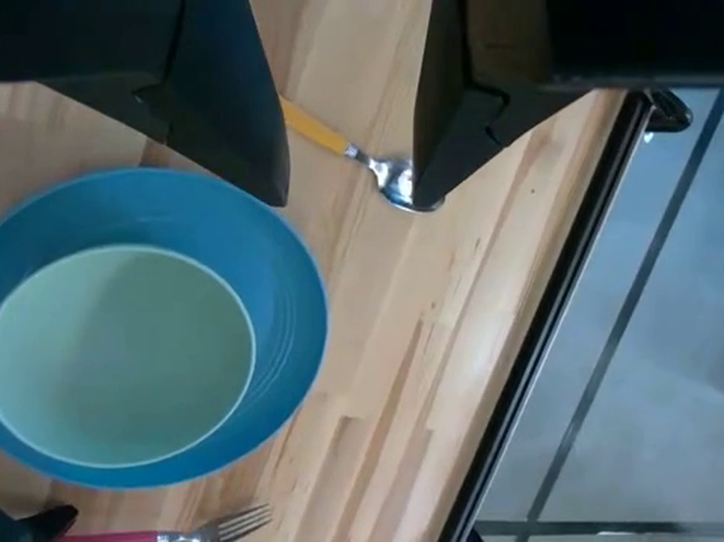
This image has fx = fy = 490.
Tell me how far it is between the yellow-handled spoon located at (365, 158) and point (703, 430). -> 2899 millimetres
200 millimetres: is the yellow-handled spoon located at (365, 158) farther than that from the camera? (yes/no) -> Yes
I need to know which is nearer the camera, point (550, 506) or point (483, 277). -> Point (483, 277)
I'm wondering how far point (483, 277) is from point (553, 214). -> 100 millimetres
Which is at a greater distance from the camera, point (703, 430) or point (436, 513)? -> Point (703, 430)
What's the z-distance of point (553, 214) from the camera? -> 497 millimetres
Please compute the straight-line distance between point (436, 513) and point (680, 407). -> 2353 millimetres
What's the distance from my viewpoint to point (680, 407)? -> 2338 millimetres
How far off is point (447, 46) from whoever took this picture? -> 69 millimetres
